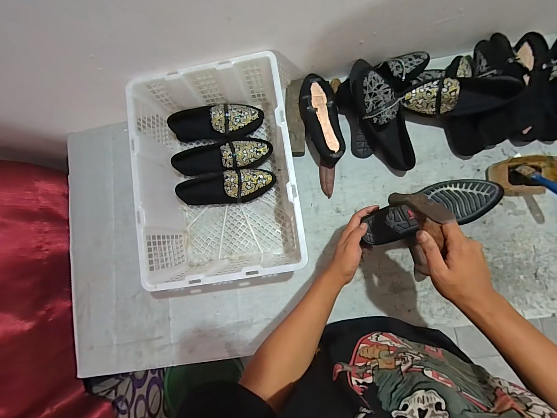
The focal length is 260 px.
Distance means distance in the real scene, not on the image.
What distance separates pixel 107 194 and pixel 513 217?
1.064 m

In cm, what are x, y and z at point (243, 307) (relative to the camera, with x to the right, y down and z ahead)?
(-9.0, 25.3, 66.5)

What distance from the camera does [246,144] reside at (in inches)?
26.10

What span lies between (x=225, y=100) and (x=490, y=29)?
0.664 metres

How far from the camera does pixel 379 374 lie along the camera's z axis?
1.037ft

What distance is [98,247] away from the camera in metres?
0.719

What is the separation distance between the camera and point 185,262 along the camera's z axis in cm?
68.9

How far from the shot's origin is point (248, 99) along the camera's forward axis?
687 millimetres

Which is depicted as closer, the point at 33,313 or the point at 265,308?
the point at 265,308

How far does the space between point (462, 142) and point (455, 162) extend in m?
0.051

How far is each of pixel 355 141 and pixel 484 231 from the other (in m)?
0.381

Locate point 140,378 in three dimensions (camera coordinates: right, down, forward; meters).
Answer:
(-0.563, 0.694, 1.055)

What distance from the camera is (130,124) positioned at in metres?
0.569

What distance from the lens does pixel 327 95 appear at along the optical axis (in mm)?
649

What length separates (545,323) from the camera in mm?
1240

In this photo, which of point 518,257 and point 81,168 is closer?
point 518,257

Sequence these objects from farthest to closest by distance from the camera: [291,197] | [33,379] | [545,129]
1. [33,379]
2. [545,129]
3. [291,197]

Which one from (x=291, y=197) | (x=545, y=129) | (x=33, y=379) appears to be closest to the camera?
(x=291, y=197)

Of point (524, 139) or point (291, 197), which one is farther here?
point (524, 139)

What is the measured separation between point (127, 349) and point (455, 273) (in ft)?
2.499

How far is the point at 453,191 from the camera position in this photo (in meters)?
0.474

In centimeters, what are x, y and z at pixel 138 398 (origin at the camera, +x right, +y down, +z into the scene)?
(-55.3, 74.5, 101.7)

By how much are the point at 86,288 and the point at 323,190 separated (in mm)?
697
